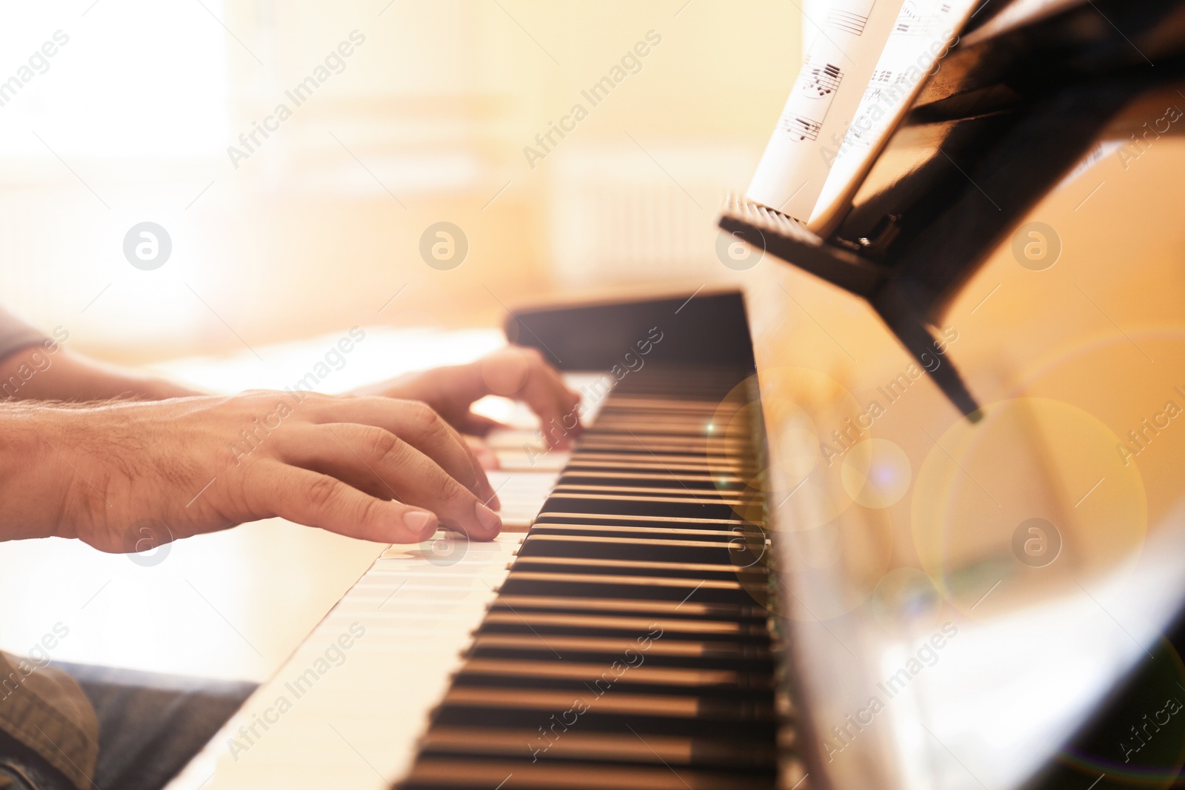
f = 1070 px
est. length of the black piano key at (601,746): 93 millimeters
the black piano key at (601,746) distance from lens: 284 millimeters
